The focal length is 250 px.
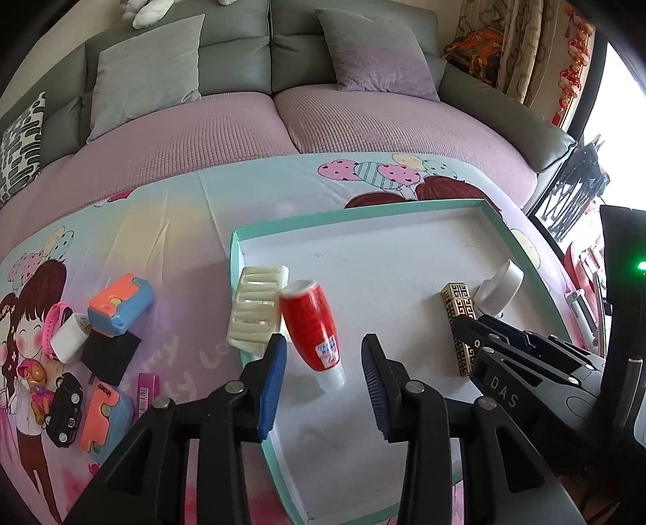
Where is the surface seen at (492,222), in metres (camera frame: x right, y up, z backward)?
(0.207, 0.068, -0.245)

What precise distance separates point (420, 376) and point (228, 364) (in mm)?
143

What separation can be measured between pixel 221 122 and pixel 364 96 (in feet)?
1.298

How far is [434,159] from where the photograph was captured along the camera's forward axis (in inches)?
14.05

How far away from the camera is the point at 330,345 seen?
0.409ft

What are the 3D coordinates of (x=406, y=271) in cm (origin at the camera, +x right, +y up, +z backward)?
(7.7, 0.6, -21.6)

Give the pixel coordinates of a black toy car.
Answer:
(65, 408)

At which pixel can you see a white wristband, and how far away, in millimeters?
(501, 283), 169 millimeters

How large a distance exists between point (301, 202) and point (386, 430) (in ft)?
0.775

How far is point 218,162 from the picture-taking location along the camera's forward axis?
34.0cm

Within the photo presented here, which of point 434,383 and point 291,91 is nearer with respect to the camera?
point 434,383

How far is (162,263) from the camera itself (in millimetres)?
205

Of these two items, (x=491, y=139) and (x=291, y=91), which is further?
(x=291, y=91)

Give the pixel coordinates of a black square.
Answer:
(109, 351)

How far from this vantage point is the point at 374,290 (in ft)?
0.665

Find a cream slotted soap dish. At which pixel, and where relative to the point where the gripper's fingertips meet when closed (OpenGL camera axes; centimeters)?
(256, 311), offset (-3.7, 1.6, -0.9)

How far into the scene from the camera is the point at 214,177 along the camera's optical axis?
284 mm

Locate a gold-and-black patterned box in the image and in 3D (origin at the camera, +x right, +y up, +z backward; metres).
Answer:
(458, 307), at (0.112, -0.024, -0.180)

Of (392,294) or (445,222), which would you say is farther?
(445,222)

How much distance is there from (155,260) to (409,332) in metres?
0.242

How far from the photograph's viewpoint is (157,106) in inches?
18.18

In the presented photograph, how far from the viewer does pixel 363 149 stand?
397 millimetres

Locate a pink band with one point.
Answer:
(55, 327)
